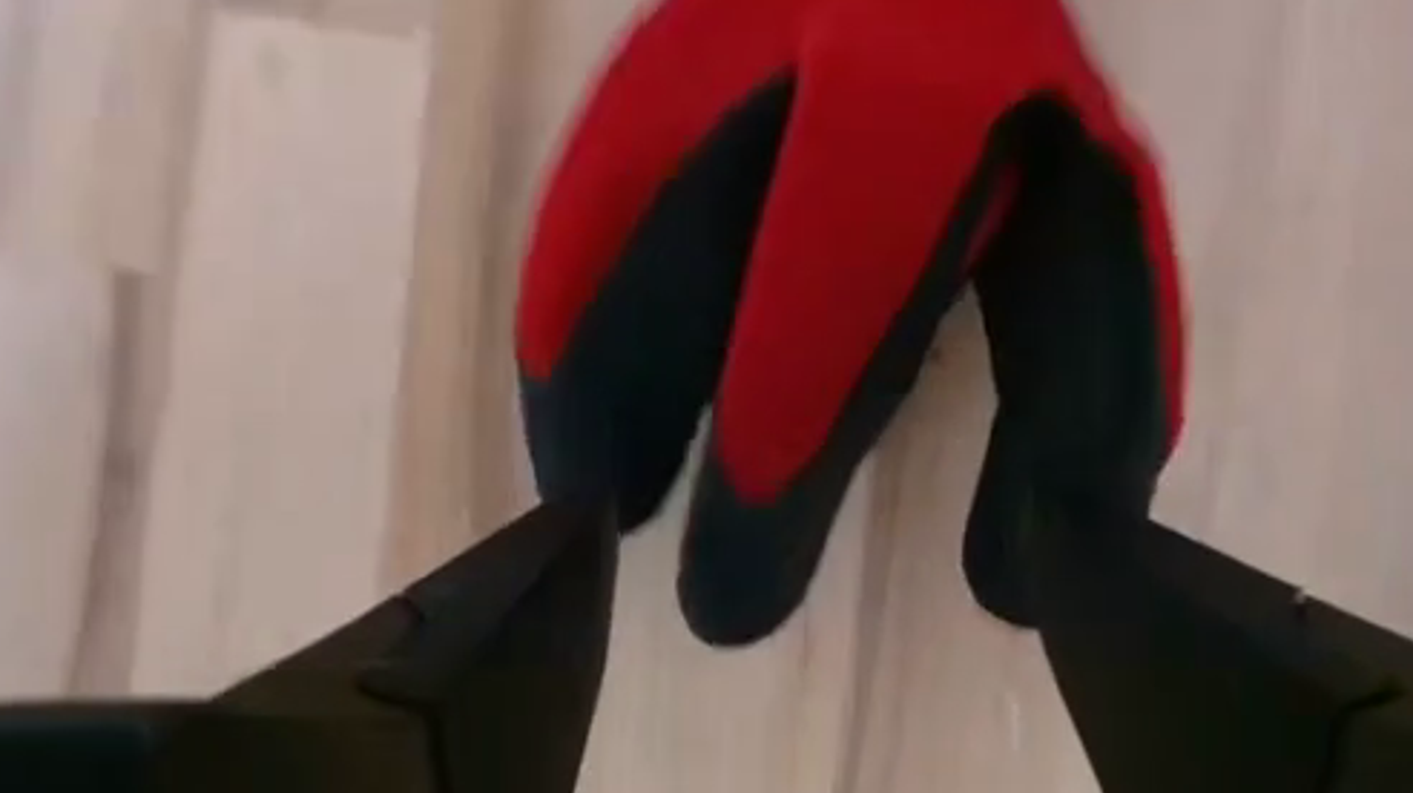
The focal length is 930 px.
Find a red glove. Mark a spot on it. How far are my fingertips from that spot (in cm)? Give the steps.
Where the fingertips would meet: at (829, 530), depth ≈ 11.0 cm
Red glove: at (854, 145), depth ≈ 11.8 cm
Forward = object depth - fingertip depth = 11.8 - 11.0 = 0.8 cm
Right of the fingertips ≈ 0.4 cm
Down from the fingertips ≈ -4.7 cm
Distance = √(forward² + right² + down²) = √(0.8² + 0.4² + (-4.7)²) = 4.8 cm
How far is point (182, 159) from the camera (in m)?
0.173
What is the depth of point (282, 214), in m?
0.175
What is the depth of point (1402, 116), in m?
0.190
